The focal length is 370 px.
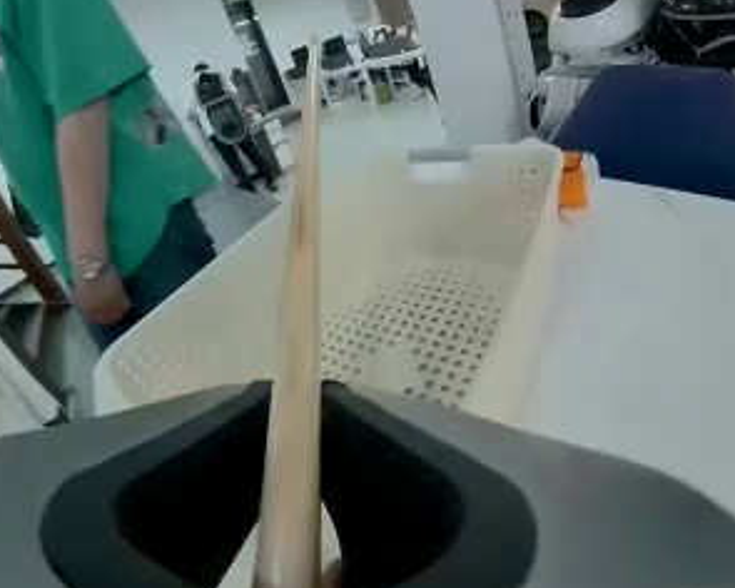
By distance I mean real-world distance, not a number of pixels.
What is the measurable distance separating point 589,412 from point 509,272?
0.159 m

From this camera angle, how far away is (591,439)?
10.86 inches

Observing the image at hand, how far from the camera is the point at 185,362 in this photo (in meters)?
0.306

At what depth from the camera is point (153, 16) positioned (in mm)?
2772

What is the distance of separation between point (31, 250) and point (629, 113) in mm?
3121

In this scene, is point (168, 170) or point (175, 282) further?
point (175, 282)

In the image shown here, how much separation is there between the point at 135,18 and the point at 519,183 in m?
4.302

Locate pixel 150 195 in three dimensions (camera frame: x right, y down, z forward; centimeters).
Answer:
(-37.5, -15.8, 56.9)

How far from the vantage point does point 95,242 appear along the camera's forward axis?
52.3 centimetres

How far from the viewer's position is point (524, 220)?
0.359 meters

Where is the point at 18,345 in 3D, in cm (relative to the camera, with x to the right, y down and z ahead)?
(-147.0, 31.8, 125.8)

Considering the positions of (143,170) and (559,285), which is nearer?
(559,285)

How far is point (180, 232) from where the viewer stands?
65.6 centimetres

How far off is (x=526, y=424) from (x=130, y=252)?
0.635 m

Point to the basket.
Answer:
(516, 292)

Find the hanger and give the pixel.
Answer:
(297, 292)

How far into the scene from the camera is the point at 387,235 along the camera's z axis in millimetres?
452

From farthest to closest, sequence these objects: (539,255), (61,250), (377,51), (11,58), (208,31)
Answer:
(377,51)
(208,31)
(61,250)
(11,58)
(539,255)

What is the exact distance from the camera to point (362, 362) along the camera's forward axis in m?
0.377
